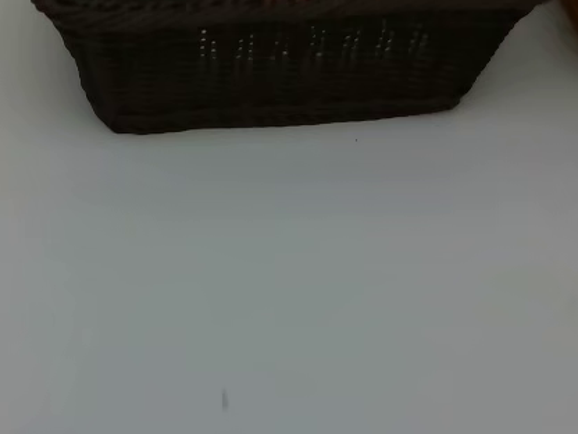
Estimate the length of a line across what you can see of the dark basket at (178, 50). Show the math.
True size: about 24.1 cm
Opposite edges: (71, 52), (493, 52)
Size in pixels = 493 - 71 = 422 px
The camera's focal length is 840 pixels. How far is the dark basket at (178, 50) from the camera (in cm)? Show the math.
Distance = focal length * true size / size in pixels = 840 * 24.1 / 422 = 48.0 cm
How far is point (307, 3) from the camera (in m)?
0.441
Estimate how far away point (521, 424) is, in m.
0.404
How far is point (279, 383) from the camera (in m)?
0.420
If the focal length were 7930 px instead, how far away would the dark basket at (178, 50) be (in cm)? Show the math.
Distance = focal length * true size / size in pixels = 7930 * 24.1 / 422 = 452.9 cm
